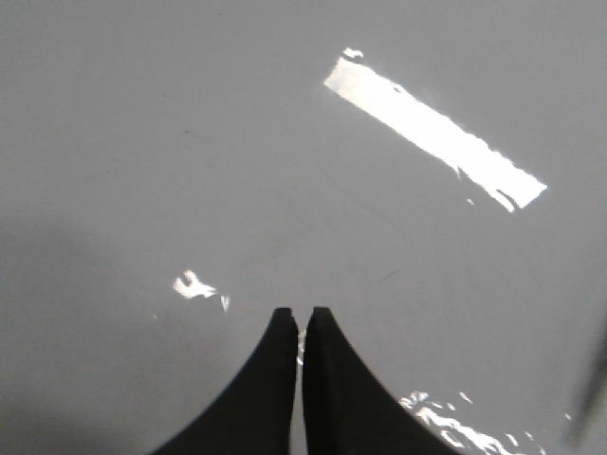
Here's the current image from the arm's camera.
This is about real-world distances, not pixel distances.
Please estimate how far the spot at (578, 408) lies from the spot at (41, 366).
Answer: 25.0 cm
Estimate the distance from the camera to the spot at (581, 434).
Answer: 23.9 cm
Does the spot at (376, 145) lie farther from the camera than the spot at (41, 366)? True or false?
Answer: True
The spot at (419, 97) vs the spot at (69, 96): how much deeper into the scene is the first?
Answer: 4.9 cm
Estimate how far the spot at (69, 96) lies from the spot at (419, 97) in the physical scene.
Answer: 15.9 cm
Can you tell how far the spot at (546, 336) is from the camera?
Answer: 24.0 cm
